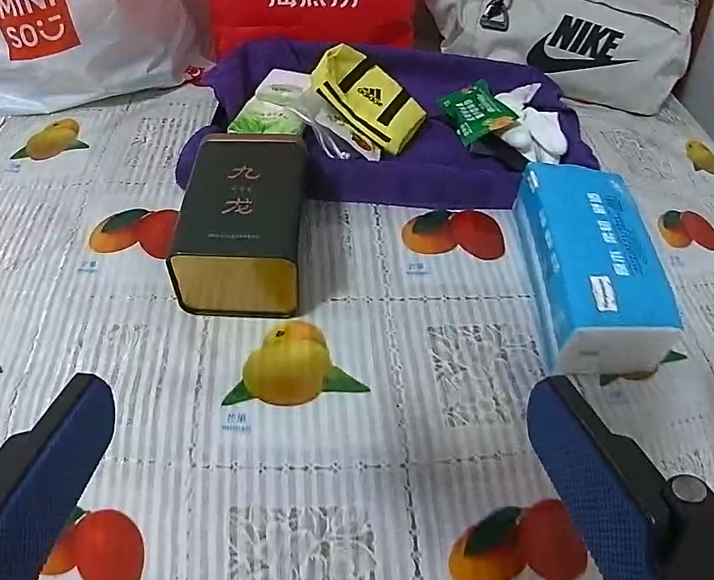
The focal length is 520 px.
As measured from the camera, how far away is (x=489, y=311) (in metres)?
0.36

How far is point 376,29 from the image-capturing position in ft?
1.68

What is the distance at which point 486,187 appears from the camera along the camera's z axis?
40.6 cm

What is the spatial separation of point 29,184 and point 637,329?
1.655ft

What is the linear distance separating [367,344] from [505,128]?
23.5 cm

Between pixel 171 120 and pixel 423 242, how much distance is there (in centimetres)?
27.9

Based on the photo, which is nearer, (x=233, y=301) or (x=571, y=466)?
(x=571, y=466)

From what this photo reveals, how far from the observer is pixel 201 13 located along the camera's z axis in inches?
20.72

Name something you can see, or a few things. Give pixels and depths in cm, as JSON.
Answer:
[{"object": "dark tin", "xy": [240, 229], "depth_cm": 30.4}]

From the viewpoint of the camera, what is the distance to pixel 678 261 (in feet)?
1.33

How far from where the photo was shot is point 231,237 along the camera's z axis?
0.983 ft

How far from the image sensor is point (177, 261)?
29.5 cm

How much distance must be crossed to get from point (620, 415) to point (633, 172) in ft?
0.94

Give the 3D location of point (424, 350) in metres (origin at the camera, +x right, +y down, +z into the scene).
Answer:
(0.044, 0.040, 0.336)

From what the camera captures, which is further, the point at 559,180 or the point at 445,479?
the point at 559,180

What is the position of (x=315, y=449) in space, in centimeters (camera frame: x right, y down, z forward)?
(-2.3, 9.2, 28.7)

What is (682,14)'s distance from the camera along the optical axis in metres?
0.49
